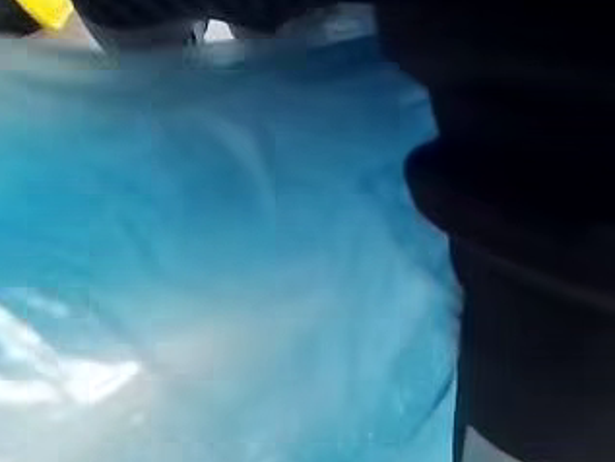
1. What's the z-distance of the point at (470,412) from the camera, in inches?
~3.2 inches
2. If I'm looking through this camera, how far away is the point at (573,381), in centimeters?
~6.3 centimeters
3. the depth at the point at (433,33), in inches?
~2.5 inches
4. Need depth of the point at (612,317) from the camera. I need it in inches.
~2.2 inches
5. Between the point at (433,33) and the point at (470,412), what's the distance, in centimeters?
~5.2 centimeters
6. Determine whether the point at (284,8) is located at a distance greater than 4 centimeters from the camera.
yep
